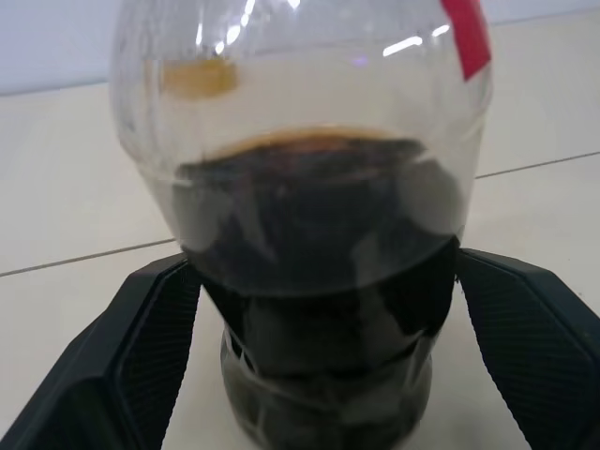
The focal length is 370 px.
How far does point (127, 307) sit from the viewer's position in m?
0.067

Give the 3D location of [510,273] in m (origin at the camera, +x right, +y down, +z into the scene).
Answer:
(0.043, 0.010, 0.077)

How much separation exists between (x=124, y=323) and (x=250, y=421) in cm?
4.9

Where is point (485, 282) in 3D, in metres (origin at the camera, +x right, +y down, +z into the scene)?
(0.042, 0.013, 0.086)

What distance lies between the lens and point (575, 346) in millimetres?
60

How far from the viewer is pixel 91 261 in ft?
0.628

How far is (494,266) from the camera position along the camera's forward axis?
0.270 feet

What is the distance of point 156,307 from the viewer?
6.9 centimetres

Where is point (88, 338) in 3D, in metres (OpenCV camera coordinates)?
(-0.036, 0.019, 0.061)

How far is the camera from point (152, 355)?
66 mm

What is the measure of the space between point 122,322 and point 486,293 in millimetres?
76

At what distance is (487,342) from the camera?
0.082 m

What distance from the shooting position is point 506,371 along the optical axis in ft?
0.246

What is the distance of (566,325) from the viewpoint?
6.2 centimetres
